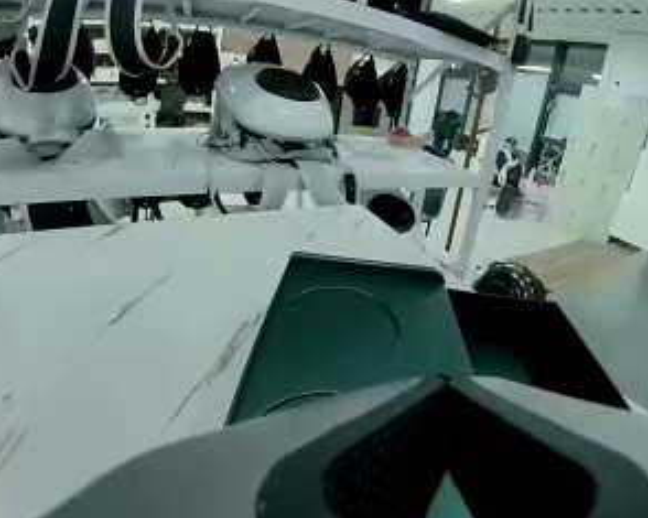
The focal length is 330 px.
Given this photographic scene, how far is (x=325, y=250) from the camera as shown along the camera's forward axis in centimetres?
47.6

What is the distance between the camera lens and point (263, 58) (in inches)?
46.20

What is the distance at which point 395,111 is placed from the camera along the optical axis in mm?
1473

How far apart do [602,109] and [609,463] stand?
4.164 meters

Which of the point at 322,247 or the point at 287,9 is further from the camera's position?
the point at 287,9

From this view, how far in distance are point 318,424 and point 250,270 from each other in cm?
35.6

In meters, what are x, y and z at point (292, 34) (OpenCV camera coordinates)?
(-0.168, -0.819, 1.116)

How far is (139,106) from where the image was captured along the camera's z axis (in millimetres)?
4029

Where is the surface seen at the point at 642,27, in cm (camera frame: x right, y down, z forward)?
(328.4, -252.4, 194.3)

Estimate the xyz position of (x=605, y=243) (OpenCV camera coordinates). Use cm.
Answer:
(298.4, -7.2, 275.7)

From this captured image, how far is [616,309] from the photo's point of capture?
1610 mm

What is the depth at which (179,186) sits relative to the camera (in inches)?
30.26

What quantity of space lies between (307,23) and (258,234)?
0.805 meters

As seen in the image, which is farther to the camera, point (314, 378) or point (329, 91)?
point (329, 91)

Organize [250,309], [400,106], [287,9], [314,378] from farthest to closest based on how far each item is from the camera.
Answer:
[400,106] → [287,9] → [250,309] → [314,378]

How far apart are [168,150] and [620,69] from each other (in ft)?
14.474

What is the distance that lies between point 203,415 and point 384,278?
0.575ft

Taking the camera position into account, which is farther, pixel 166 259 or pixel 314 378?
pixel 166 259

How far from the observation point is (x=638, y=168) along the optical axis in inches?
90.99

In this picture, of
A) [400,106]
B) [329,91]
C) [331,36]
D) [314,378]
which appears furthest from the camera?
[400,106]

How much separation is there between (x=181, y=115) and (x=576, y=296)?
4.969 metres

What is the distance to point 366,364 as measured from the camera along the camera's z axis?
0.208 meters

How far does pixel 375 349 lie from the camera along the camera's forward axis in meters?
0.220
